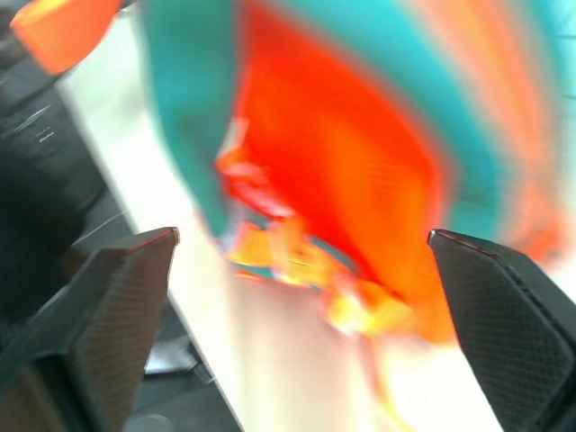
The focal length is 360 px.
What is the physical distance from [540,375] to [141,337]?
0.078 metres

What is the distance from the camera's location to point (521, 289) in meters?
0.065

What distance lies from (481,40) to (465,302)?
3.08 inches

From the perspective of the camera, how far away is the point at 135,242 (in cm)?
8.4

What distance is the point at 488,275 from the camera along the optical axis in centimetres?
7.4

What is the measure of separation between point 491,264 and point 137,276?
7.4cm

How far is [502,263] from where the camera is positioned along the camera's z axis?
0.071 m

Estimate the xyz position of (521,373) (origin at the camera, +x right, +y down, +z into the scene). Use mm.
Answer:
(44, 29, 64)

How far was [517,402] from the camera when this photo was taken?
2.59 inches

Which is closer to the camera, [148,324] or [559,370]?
[559,370]

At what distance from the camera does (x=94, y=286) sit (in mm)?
64

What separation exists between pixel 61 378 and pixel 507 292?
0.080 meters

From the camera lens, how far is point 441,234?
0.322 feet

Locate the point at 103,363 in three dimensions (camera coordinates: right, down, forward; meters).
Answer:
(-0.031, 0.026, 0.061)

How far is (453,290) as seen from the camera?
91mm

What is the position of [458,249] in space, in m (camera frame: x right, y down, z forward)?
(0.043, 0.008, 0.087)

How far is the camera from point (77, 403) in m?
0.058
